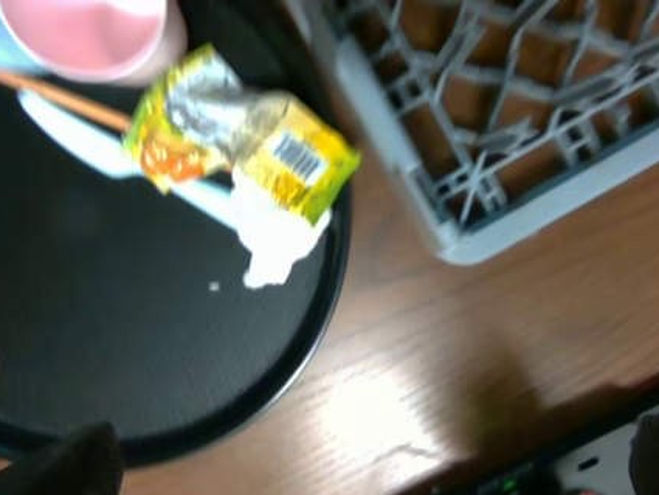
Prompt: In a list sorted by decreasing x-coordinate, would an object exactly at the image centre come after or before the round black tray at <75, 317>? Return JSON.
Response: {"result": "before"}

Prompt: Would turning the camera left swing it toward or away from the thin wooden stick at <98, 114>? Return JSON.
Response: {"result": "toward"}

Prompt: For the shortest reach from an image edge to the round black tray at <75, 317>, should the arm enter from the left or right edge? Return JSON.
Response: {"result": "left"}

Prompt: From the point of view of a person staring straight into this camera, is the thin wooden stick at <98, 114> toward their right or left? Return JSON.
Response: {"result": "right"}

